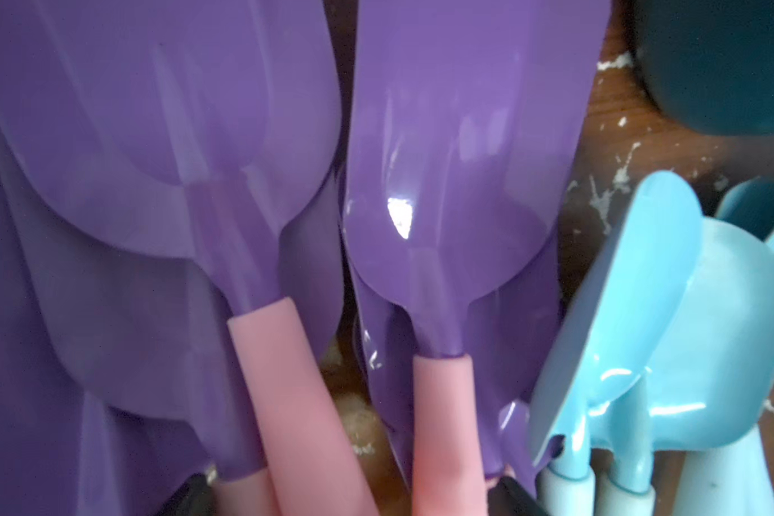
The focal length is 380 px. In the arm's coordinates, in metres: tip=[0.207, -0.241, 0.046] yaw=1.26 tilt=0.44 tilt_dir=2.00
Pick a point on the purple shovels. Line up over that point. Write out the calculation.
Purple shovels: at (158, 76)
Going straight down, the gripper lands at: (346, 467)
Gap right in the picture ≈ -0.038 m
Gap up in the picture ≈ 0.089 m
Picture right, in the arm's axes = (cos(yaw), sin(yaw)) = (cos(1.26), sin(1.26)) = (0.306, 0.952)
Picture up, in the arm's axes = (-sin(yaw), cos(yaw)) = (-0.952, 0.306)
Move = gap right × picture right + gap up × picture up = -0.038 × (0.306, 0.952) + 0.089 × (-0.952, 0.306) = (-0.096, -0.009) m
New position = tip + move = (0.207, -0.241) + (-0.096, -0.009) = (0.111, -0.250) m
Length of the move = √((-0.096)² + (-0.009)²) = 0.096 m
Lined up to begin with (within 0.02 m)? 0.096 ≥ 0.02, so no
